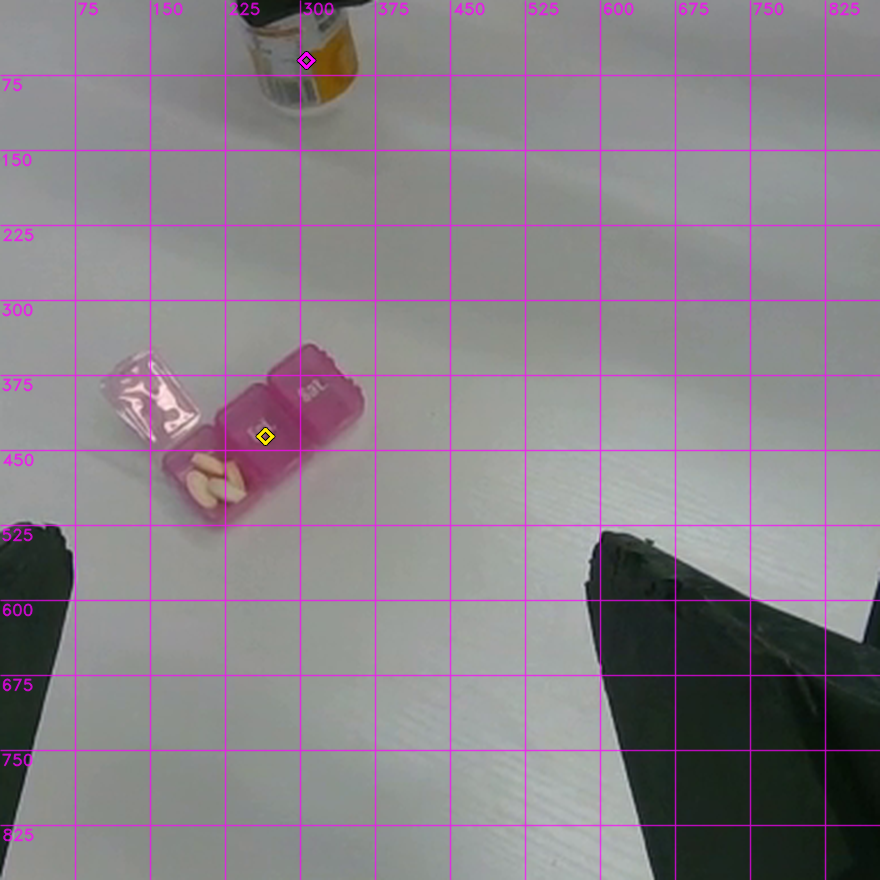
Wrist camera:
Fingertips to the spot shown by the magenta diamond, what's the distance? 34.0 cm
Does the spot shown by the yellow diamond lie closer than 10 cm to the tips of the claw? no
